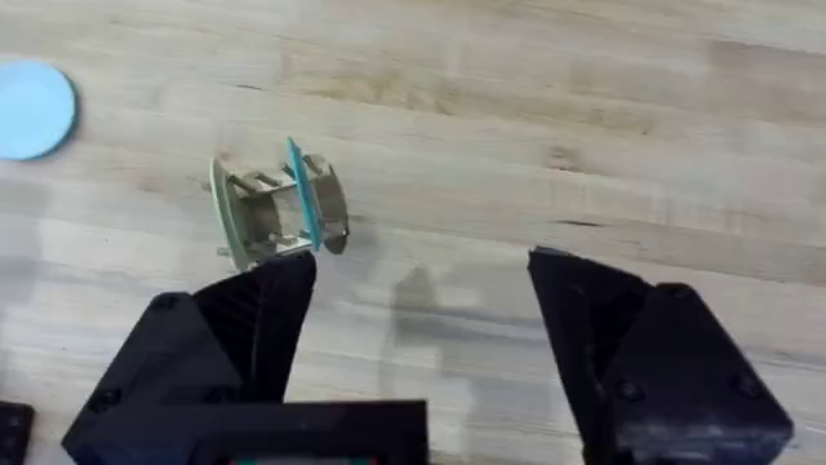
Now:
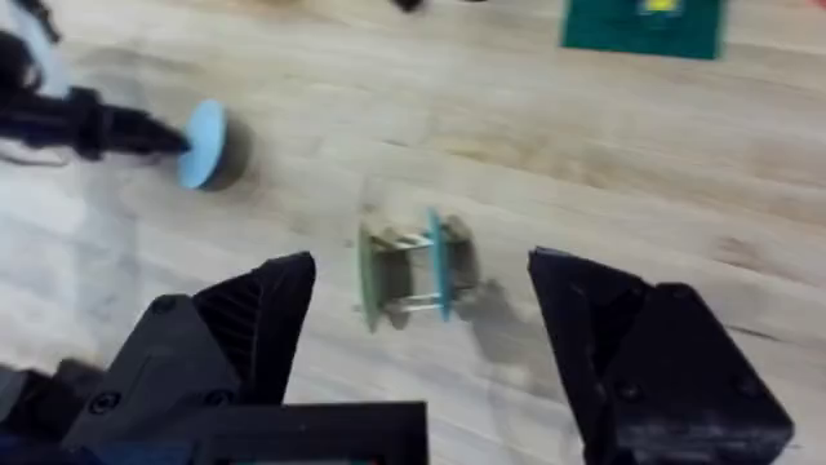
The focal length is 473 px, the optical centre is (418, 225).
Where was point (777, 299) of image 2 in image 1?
[599, 194]
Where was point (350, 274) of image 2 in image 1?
[214, 225]
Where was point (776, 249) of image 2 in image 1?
[594, 153]
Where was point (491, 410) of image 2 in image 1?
[372, 333]
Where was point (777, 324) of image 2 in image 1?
[600, 215]
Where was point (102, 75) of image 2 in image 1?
out of view
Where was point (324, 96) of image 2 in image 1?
[161, 42]
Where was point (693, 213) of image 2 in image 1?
[528, 130]
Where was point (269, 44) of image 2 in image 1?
out of view
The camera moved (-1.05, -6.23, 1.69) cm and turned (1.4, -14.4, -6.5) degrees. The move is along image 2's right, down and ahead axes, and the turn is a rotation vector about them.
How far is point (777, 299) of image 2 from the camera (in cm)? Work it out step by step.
Match in image 1: (599, 194)
Lens distortion: small
With the camera's turn undone = (599, 194) rotated by (-1.4, 14.4, 6.5) degrees = (755, 233)
Parallax in y = 233 - 299 = -66 px
Pixels from centre = 233 - 225 = 8 px
Depth = (focal length * move down - pixels from centre * move ahead) / parallax = (473 * (-6.23) - 8 * 1.69) / (-66) = (-2946.79 - 13.52) / (-66) = -2960.31 / (-66) = 44.9 cm
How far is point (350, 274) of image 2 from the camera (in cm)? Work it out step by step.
Match in image 1: (214, 225)
Lens distortion: small
With the camera's turn undone = (214, 225) rotated by (-1.4, 14.4, 6.5) degrees = (344, 221)
Parallax in y = 221 - 274 = -53 px
Pixels from centre = 221 - 225 = -4 px
Depth = (focal length * move down - pixels from centre * move ahead) / parallax = (473 * (-6.23) - (-4) * 1.69) / (-53) = (-2946.79 - (-6.76)) / (-53) = -2940.03 / (-53) = 55.5 cm
